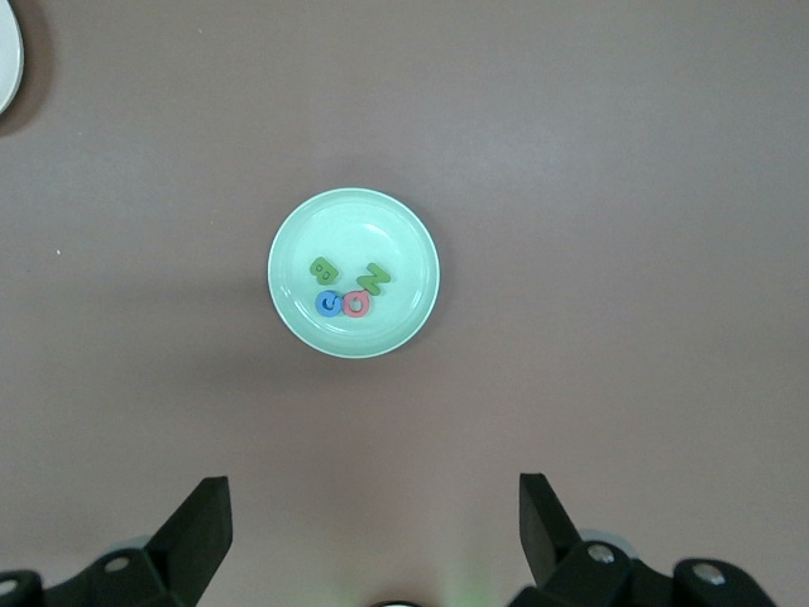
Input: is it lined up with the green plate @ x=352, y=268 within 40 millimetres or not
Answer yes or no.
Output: no
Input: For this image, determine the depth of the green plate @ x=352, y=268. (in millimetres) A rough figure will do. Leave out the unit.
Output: 582
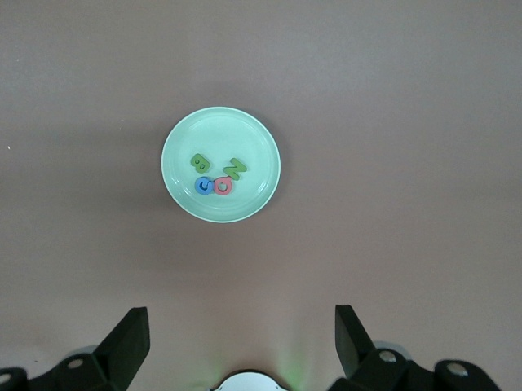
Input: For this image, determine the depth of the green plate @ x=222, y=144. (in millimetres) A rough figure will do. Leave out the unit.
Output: 534
